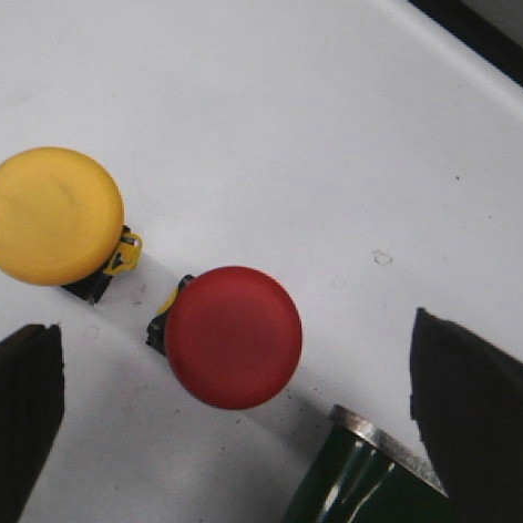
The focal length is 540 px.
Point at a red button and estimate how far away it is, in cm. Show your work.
Position in the image: (234, 338)
Endpoints: (176, 295), (290, 379)
Size in the image = sqrt((290 - 176)^2 + (379 - 295)^2) = 142 px
Actual size ≈ 3.9 cm
Depth = focal length * actual size / size in the image = 540 * 3.9 / 142 = 14.8 cm
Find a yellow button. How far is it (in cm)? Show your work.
Position in the image: (51, 216)
Endpoints: (40, 285), (82, 154)
Size in the image = sqrt((82 - 40)^2 + (285 - 154)^2) = 138 px
Actual size ≈ 3.8 cm
Depth = focal length * actual size / size in the image = 540 * 3.8 / 138 = 14.9 cm
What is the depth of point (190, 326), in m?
0.148
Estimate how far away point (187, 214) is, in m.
0.232
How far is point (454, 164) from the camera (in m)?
0.261
